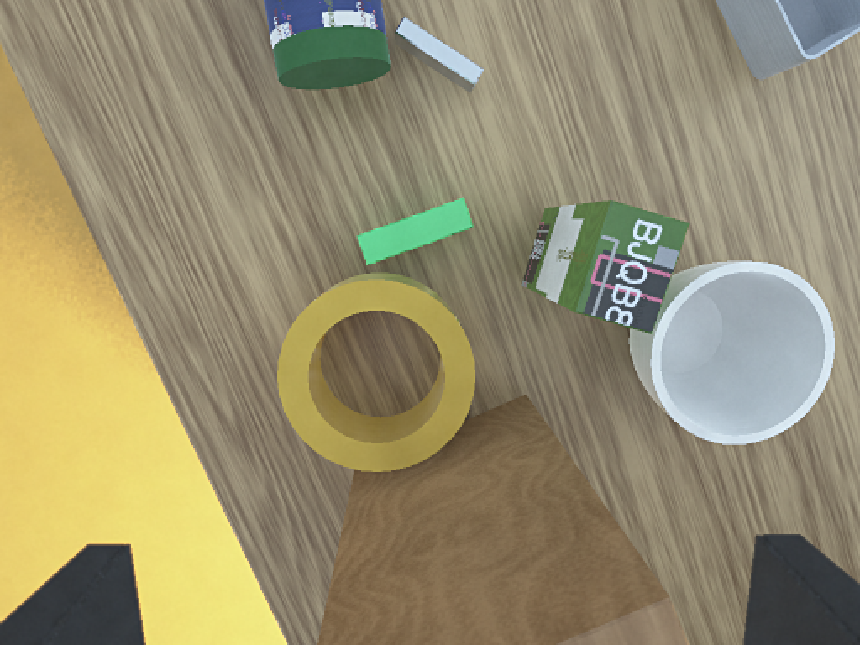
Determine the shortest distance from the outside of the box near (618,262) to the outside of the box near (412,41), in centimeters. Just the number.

8.2

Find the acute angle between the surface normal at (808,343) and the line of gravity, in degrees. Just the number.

86

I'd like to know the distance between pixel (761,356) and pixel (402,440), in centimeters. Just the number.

21.9

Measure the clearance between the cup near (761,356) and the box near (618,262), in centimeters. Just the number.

2.3

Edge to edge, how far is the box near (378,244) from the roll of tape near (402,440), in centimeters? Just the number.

0.7

